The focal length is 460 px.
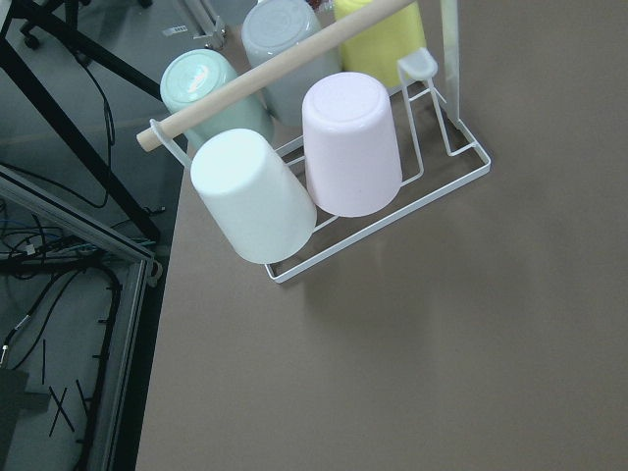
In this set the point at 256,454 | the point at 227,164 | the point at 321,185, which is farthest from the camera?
the point at 256,454

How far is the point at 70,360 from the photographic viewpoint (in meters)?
1.311

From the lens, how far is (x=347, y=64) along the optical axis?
0.382 metres

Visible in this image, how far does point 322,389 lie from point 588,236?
0.254 meters

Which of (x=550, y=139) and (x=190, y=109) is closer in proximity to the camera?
(x=190, y=109)

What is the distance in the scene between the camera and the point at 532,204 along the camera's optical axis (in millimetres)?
396

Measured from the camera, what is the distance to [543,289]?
1.210ft

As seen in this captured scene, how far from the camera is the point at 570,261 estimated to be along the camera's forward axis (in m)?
0.371

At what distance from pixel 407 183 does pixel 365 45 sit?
0.443 feet

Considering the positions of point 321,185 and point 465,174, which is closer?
point 321,185

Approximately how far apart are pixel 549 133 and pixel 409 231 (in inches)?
6.11

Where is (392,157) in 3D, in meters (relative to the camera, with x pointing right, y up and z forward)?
(0.054, 0.056, 0.318)

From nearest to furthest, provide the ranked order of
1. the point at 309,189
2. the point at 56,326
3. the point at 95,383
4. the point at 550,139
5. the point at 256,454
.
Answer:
the point at 309,189, the point at 256,454, the point at 550,139, the point at 95,383, the point at 56,326

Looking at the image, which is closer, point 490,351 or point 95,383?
point 490,351

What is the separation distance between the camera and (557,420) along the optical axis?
334mm

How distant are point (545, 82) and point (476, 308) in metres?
0.231

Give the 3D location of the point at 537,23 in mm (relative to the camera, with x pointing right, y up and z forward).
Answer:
(226, 218, 461)

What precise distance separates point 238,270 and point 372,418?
0.604ft

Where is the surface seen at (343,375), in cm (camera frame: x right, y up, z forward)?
(2.5, -11.6, 38.7)

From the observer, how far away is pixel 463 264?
1.291 feet

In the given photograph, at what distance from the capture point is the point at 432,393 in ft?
1.191

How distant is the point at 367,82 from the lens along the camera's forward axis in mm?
295

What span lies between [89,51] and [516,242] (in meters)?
1.316
